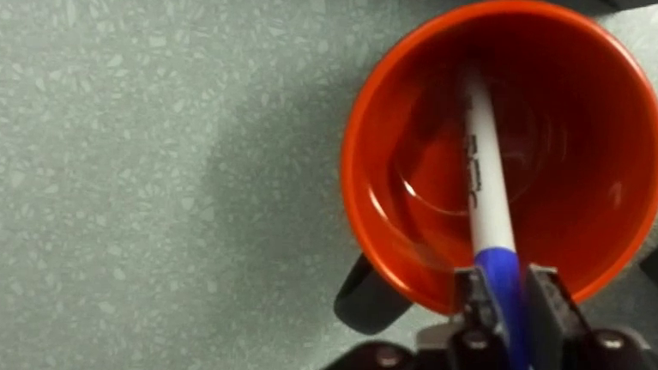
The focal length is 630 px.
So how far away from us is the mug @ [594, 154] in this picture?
Roughly 19.3 centimetres.
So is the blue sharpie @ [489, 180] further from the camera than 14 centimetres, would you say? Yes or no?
yes
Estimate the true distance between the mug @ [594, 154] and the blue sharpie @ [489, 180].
It comes to 3.8 centimetres.
